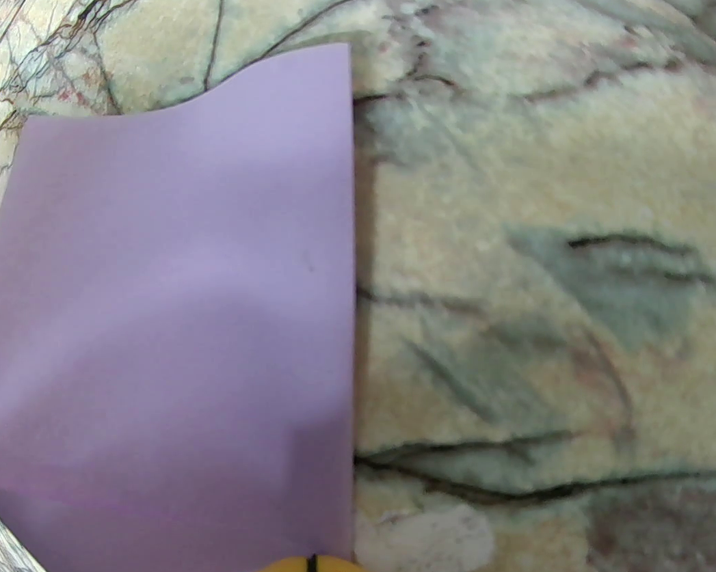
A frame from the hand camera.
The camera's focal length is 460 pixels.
The camera sees point (366,301) at a depth of 0.084 meters.
As for point (468,225) and point (176,455), the farther away is point (176,455).
Of point (123,65) and point (377,500), the one nearer the lens is point (377,500).
Between point (303,155) and point (314,358), the distance is 0.039 meters.
